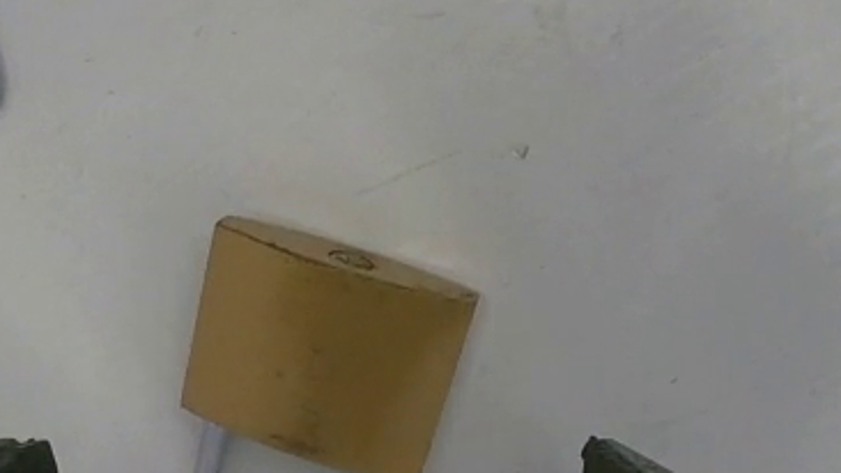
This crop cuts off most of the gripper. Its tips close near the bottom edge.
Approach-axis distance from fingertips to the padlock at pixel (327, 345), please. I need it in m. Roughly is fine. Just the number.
0.04
